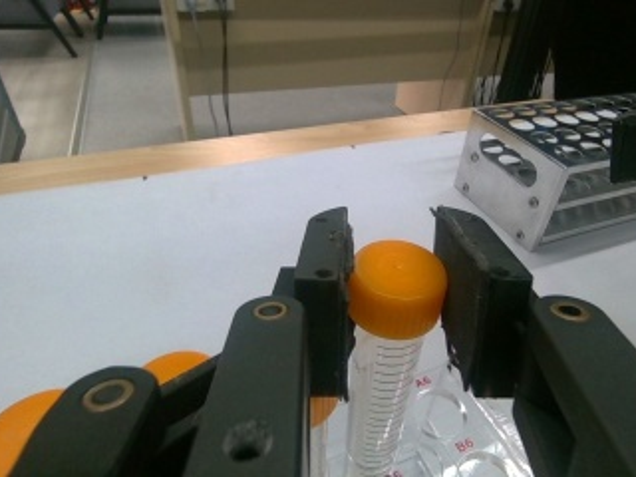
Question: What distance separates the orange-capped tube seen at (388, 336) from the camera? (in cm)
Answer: That's 9.0 centimeters.

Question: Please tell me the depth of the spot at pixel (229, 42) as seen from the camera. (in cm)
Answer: Estimated at 142.5 centimeters.

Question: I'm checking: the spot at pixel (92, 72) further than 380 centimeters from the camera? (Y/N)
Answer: N

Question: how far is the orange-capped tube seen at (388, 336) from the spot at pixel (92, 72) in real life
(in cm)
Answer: roughly 317.0 centimeters

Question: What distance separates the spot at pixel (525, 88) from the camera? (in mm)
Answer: About 1429 millimeters.

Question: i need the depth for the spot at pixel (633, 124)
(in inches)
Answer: It's about 5.1 inches away.

